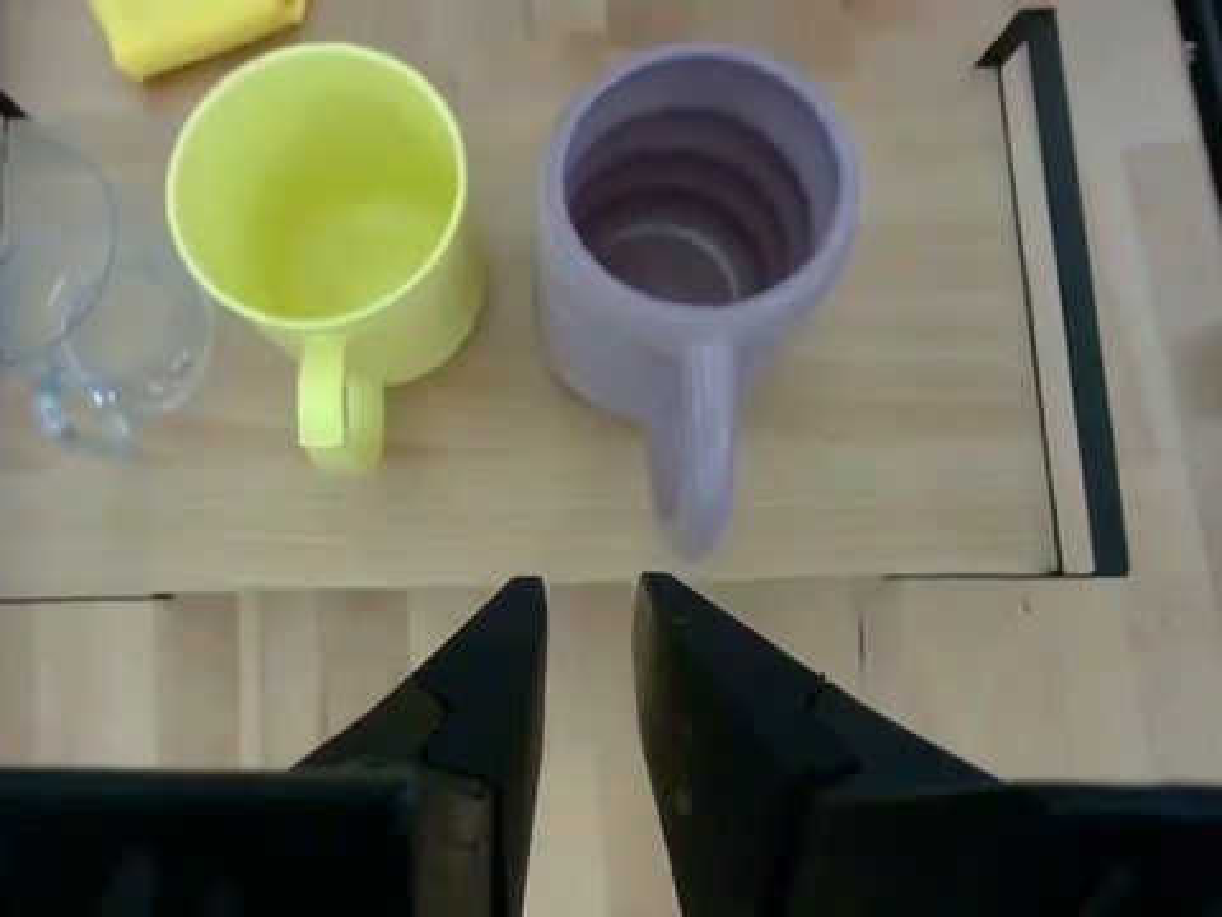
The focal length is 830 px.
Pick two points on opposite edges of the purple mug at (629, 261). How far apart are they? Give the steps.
Real span ~ 7.1 cm
Edges: (539, 220), (787, 333)
Apparent span = sqrt((787 - 539)**2 + (333 - 220)**2) = 273 px
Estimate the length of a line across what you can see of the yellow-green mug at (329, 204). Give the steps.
Real span ~ 10.9 cm
Edges: (241, 66), (433, 367)
Apparent span = sqrt((433 - 241)**2 + (367 - 66)**2) = 357 px
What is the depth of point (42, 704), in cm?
44.2
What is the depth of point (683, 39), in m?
0.494
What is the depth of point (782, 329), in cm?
21.8
